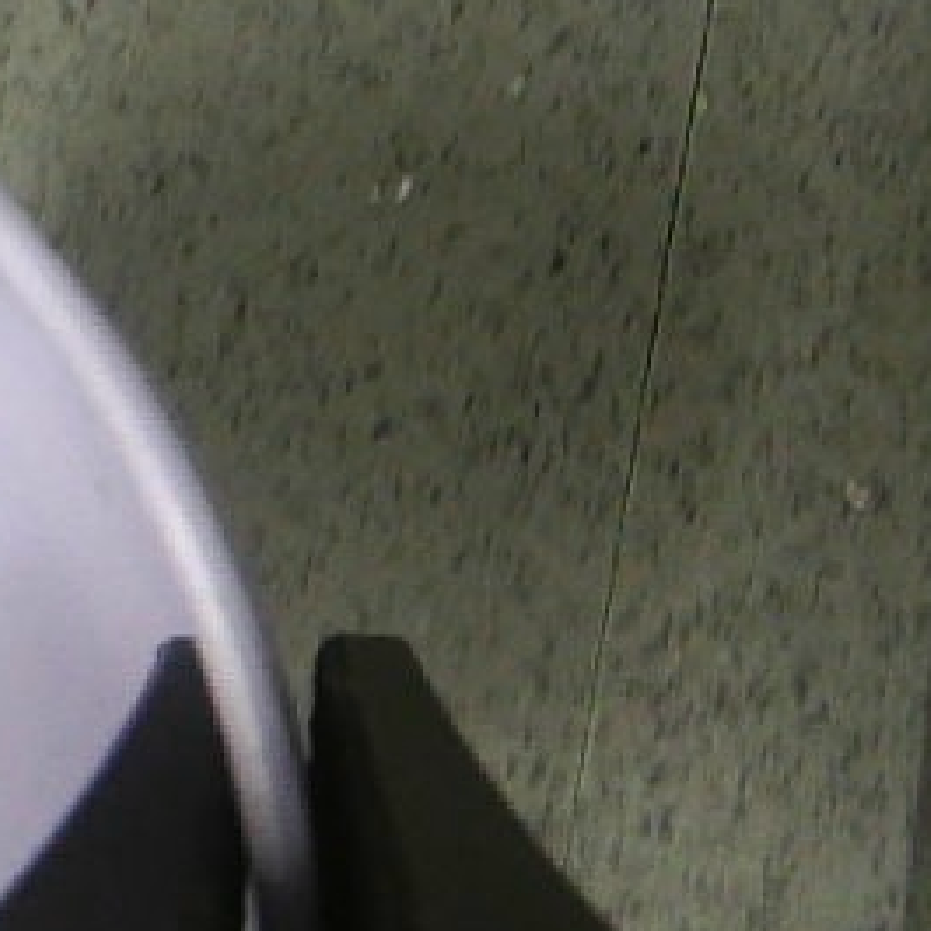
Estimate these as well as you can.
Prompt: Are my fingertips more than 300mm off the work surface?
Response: no

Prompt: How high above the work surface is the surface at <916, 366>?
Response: roughly 0mm

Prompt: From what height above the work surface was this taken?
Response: roughly 289mm

